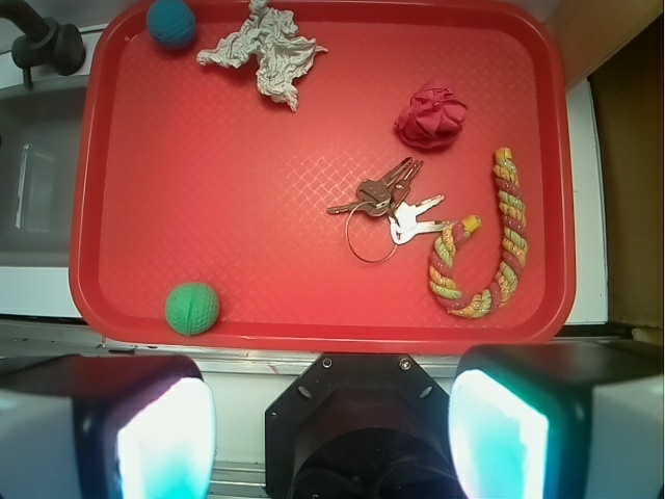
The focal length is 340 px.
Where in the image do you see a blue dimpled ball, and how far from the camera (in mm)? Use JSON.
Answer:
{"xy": [171, 22], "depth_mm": 263}

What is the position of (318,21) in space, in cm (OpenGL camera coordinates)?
(0.2, 20.1, -28.6)

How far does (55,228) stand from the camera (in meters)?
0.287

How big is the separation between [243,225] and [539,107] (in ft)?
0.877

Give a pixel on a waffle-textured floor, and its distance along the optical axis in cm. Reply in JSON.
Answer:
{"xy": [260, 186], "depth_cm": 27.4}

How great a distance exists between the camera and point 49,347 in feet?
0.915

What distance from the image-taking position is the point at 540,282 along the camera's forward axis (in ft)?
0.870

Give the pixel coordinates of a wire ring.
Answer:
(384, 208)

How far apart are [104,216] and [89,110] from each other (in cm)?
8.8

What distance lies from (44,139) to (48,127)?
0.012m

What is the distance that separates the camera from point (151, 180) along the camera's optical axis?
276 mm

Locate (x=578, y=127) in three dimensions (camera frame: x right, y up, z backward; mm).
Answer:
(234, 114, -287)

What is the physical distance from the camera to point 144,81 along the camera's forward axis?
0.283 m

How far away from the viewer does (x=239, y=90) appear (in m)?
0.281

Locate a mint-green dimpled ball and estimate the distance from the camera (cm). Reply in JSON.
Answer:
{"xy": [192, 308], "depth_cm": 23.8}

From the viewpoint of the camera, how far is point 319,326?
263mm

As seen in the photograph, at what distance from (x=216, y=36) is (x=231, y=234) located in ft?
0.568

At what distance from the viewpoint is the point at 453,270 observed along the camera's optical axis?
265 millimetres
